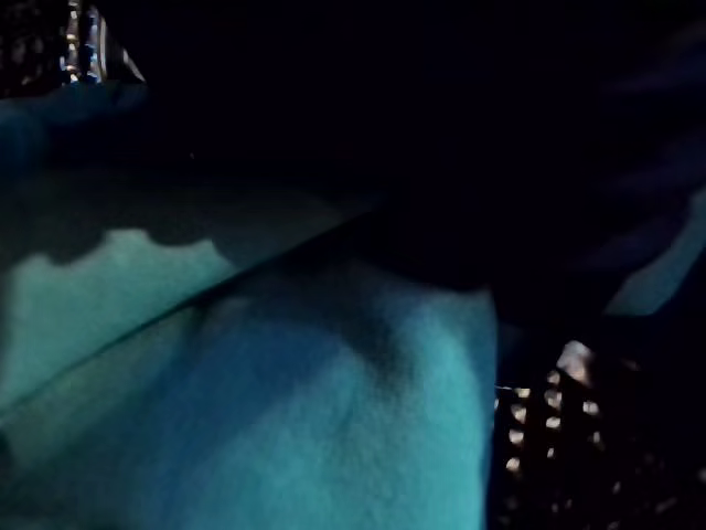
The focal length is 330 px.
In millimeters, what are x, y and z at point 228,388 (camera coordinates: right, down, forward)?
(-26, 21, 65)

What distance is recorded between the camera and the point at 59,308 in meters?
0.063

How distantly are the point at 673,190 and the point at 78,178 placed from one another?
131mm

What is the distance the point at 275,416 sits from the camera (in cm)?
6.4

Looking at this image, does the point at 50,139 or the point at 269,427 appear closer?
the point at 269,427

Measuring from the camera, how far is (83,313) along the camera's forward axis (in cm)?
6.4

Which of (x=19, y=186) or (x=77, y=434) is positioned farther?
(x=19, y=186)

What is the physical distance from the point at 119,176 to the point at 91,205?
11 mm

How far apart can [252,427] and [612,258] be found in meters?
0.090

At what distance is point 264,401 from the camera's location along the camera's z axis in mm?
65

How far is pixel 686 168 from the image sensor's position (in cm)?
6.6

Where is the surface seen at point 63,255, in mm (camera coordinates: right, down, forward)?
(-59, -4, 66)

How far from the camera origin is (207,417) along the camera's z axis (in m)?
0.062

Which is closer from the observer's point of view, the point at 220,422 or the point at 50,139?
the point at 220,422

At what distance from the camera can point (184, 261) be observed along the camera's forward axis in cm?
7.0

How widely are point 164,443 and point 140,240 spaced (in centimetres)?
4.0

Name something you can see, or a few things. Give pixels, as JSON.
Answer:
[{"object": "teal cloth", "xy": [332, 420]}, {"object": "perforated wall", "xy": [552, 420]}]

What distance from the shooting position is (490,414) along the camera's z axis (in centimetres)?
7.5
